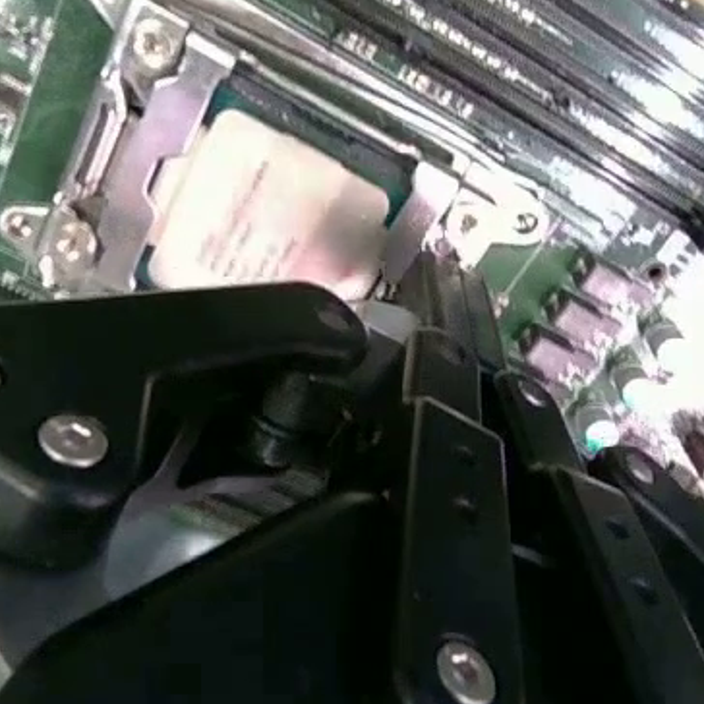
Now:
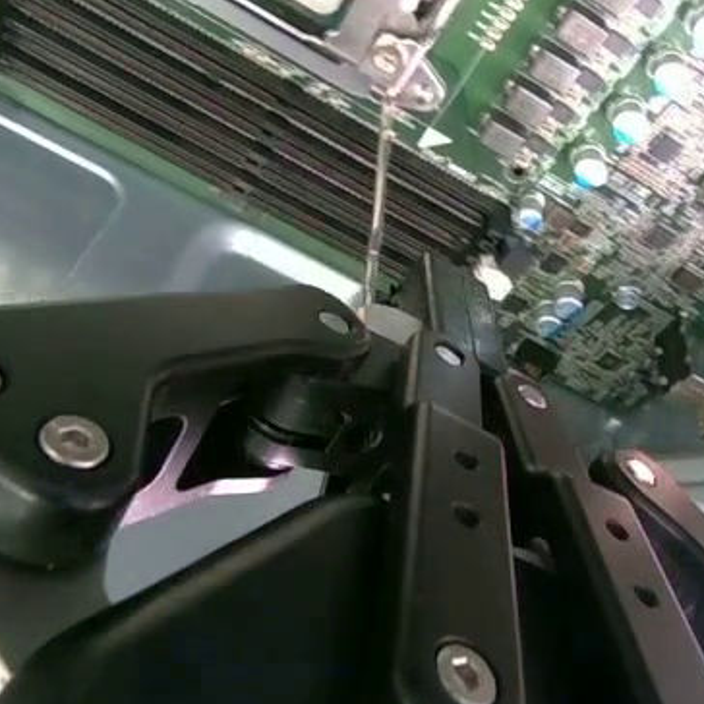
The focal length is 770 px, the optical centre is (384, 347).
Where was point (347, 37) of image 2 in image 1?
hidden
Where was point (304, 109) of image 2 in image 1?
hidden
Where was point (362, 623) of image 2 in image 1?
on the gripper
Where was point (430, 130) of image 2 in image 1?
hidden
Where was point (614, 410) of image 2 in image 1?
hidden
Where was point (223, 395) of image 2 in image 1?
on the gripper
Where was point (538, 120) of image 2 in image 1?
hidden
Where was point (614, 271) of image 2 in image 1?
hidden
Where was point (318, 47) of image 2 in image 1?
hidden
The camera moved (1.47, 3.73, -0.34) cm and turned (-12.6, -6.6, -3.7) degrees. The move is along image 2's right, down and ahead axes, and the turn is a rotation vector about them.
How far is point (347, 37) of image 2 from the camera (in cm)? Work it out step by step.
In image 1: hidden, so can't triangulate
Depth ≈ 17.9 cm
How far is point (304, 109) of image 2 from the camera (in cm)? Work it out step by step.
In image 1: hidden, so can't triangulate
Depth ≈ 19.8 cm
